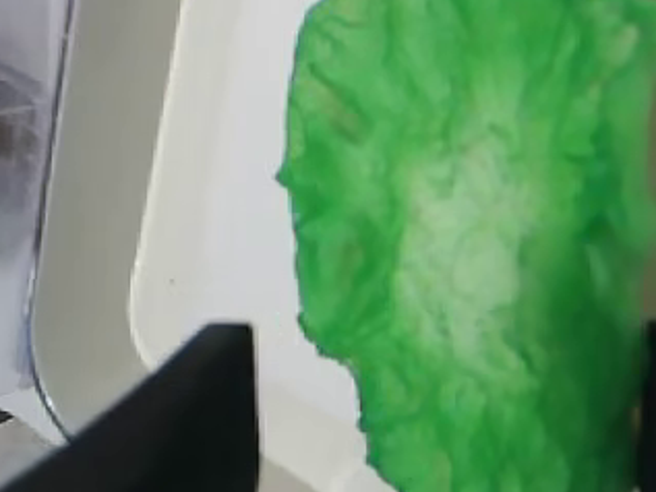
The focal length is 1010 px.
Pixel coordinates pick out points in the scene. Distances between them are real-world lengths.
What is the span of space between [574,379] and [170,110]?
6.64 inches

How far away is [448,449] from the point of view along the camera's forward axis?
12.0 cm

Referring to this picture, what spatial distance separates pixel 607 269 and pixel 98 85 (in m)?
0.165

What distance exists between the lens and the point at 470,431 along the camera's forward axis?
0.118 meters

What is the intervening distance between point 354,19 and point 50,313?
0.166 metres

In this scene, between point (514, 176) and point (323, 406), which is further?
point (323, 406)

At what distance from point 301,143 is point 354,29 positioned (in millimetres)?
17

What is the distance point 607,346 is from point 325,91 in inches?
1.88

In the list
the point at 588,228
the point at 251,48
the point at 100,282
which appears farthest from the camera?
the point at 100,282

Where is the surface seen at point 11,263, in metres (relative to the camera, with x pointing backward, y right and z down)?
(-0.307, -0.090, 0.005)

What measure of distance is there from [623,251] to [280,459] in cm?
16.7

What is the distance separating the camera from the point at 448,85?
119mm

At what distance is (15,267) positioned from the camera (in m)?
0.307

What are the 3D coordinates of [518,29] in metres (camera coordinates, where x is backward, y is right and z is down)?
(-0.116, 0.022, -0.025)

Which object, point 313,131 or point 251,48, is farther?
point 251,48

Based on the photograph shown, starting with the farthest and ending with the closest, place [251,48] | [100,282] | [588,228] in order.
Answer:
[100,282] > [251,48] > [588,228]

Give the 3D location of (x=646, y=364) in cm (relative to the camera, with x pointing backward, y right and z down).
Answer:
(-11.4, 3.7, 1.4)

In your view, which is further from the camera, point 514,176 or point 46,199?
point 46,199

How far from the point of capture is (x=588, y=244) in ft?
0.366

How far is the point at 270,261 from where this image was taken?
251 mm

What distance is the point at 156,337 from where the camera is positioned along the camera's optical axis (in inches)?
11.09

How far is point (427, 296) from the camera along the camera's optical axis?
12.0 centimetres

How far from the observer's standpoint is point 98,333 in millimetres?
279
